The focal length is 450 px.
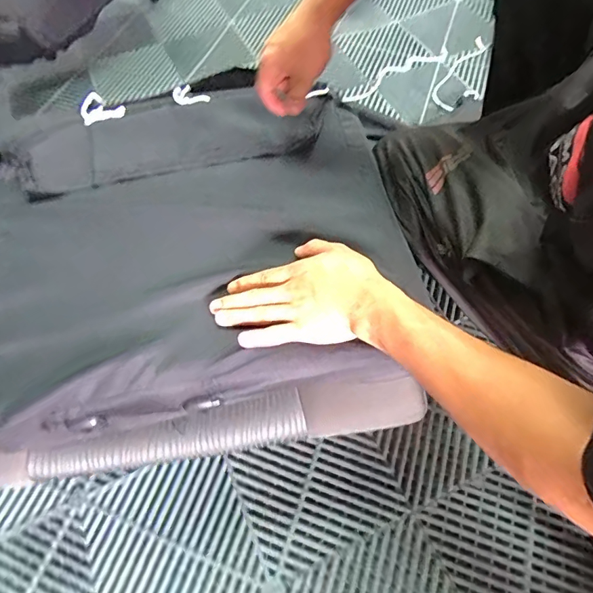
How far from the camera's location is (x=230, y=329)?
46.4 cm

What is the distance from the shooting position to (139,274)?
501mm

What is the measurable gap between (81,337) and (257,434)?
0.768 ft

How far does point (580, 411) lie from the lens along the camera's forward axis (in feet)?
0.992

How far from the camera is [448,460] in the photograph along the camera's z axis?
62.6cm

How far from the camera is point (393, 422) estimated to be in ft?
1.813

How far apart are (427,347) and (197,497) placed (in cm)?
40.6

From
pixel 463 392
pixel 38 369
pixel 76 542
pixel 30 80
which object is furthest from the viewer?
pixel 30 80

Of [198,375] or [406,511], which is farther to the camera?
[406,511]

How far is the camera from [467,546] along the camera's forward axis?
22.96 inches

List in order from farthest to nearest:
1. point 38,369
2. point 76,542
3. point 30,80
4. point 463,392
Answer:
point 30,80
point 76,542
point 38,369
point 463,392

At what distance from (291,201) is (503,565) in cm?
51.0

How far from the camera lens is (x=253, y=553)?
0.581m

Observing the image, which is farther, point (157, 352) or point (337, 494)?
point (337, 494)

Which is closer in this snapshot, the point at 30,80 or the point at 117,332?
the point at 117,332

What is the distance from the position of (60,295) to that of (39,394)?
0.111 meters

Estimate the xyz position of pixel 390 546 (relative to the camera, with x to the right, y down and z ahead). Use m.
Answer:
(0.116, 0.308, 0.583)

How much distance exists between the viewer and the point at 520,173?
1.500 ft

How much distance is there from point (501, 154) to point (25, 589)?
0.761 meters

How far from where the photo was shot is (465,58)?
1.018m

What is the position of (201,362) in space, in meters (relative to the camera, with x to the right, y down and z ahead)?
(-0.095, 0.064, 0.448)

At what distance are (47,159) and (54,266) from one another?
0.531 ft

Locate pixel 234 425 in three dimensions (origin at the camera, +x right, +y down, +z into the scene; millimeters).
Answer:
(-75, 155, 552)
